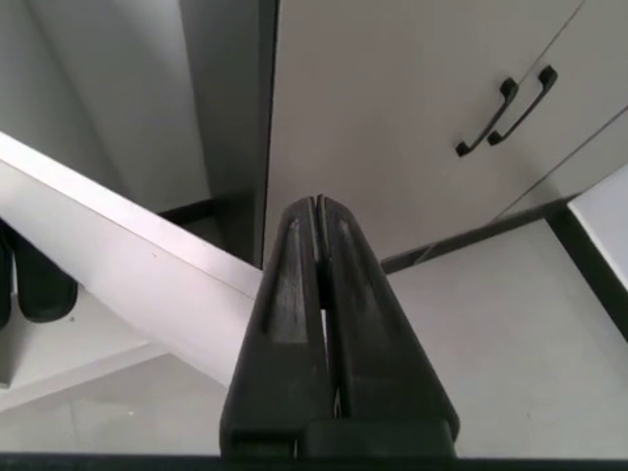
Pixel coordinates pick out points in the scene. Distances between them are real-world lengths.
Could you work out the distance between pixel (115,326) and pixel (204,437)? No need to be exact. Tell me briefly. Answer: Going straight from pixel (115,326) to pixel (204,437) covers 11 inches.
Which is more close to camera, pixel (173,209) or pixel (204,437)? Answer in a sentence. Answer: Between pixel (173,209) and pixel (204,437), the lens is nearest to pixel (204,437).
i need the depth for pixel (264,94)
No need to be exact. Tell me briefly. Answer: Pixel (264,94) appears at a camera distance of 13 inches.
